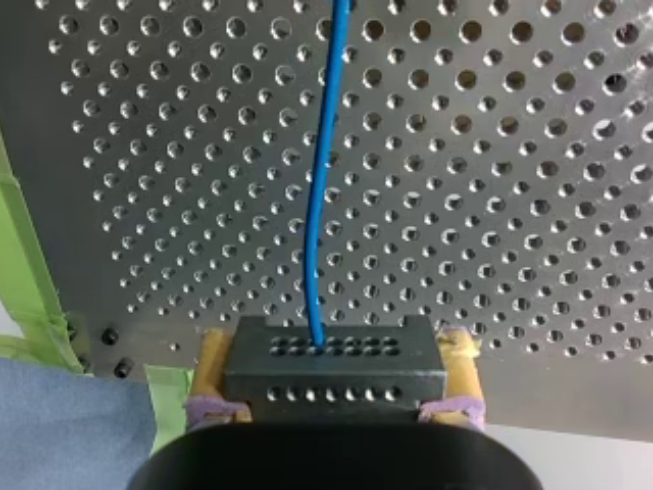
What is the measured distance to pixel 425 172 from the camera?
0.295 m

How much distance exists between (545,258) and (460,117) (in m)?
0.087

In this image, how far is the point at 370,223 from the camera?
1.038 feet

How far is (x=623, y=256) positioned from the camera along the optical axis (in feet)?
0.987

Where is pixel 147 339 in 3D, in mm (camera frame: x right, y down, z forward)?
(-116, 62, 398)

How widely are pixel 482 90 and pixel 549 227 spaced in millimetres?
78

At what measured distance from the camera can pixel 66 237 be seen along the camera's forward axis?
0.361 m

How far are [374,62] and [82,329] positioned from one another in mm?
262

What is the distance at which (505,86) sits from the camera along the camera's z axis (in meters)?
0.266

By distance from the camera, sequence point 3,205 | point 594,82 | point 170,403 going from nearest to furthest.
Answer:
point 594,82
point 3,205
point 170,403

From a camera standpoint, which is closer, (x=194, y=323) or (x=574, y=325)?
(x=574, y=325)

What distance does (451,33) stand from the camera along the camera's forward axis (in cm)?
25.8

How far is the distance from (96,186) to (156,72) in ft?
0.259

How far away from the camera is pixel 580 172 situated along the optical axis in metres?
0.281

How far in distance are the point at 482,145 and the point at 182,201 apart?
157mm

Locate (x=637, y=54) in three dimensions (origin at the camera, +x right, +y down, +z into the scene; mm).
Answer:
(125, -76, 249)

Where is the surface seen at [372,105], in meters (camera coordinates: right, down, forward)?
(0.021, -0.063, 0.281)

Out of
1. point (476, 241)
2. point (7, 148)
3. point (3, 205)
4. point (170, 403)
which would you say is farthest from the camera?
point (170, 403)

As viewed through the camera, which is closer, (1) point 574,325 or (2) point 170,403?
(1) point 574,325

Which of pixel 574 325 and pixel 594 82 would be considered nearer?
pixel 594 82

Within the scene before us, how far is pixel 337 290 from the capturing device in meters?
0.348

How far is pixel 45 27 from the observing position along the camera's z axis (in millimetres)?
289

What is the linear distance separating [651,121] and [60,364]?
38.8 cm
